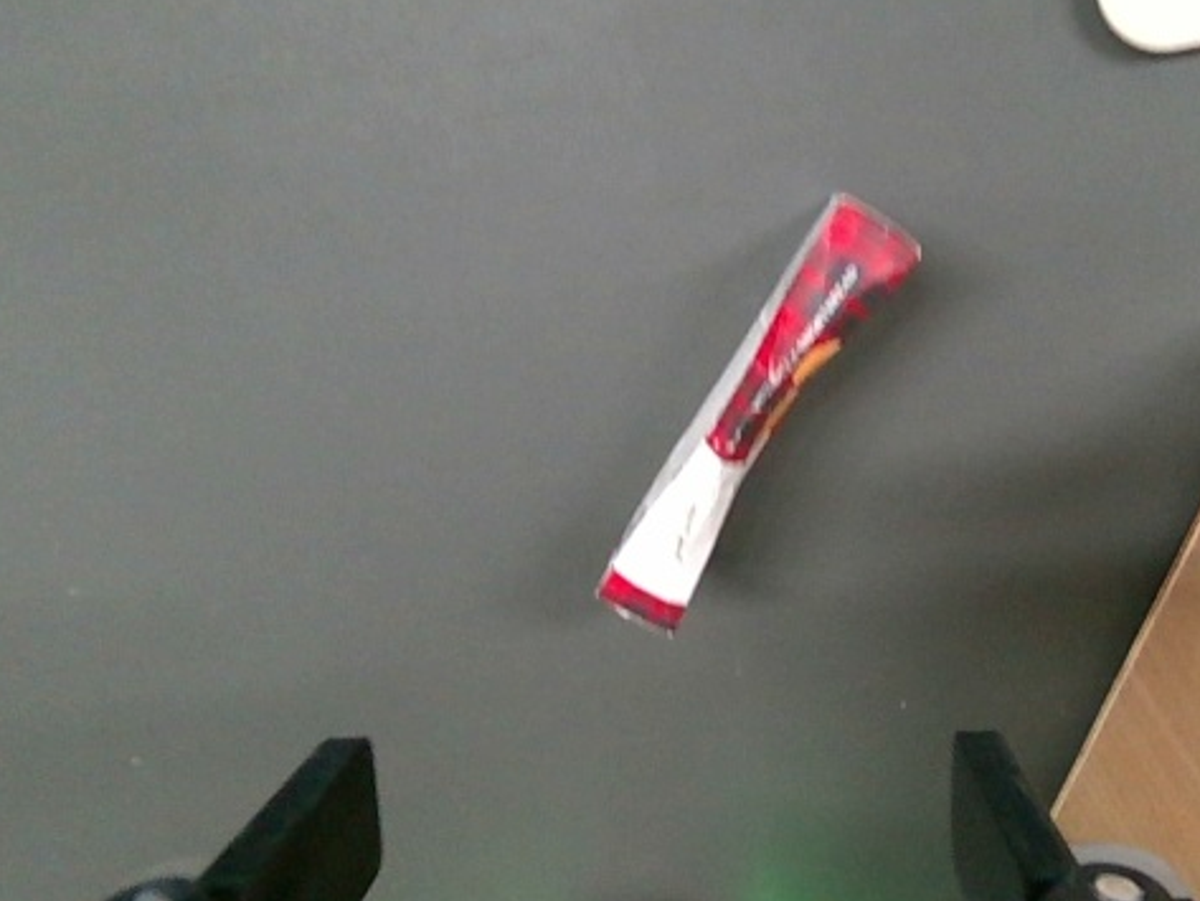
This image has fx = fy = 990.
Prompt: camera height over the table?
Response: The camera is at 51.7 centimetres.

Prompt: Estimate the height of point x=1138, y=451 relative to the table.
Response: It's 0.0 centimetres up.

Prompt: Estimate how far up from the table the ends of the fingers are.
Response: The tips are 37.2 centimetres up.

